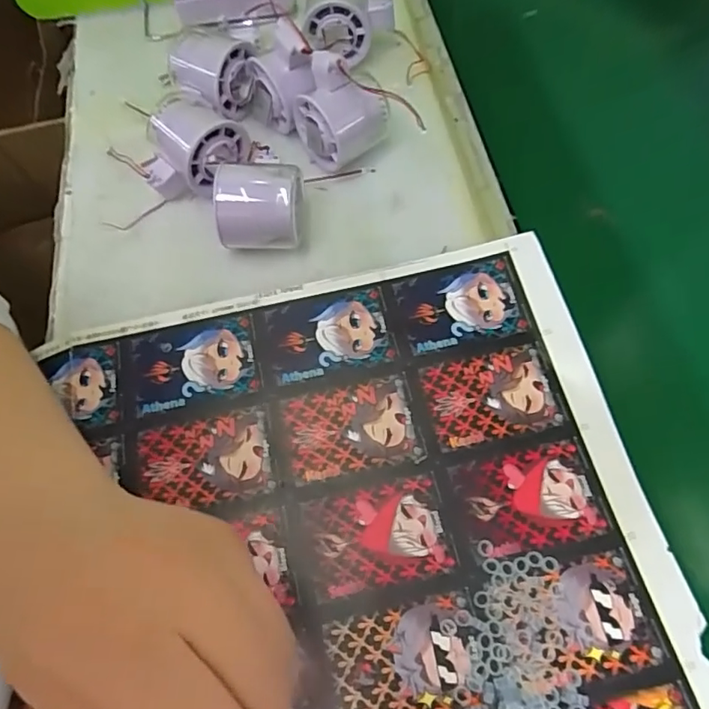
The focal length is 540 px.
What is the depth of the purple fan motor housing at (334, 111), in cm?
40.8
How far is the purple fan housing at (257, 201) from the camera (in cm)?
38.6
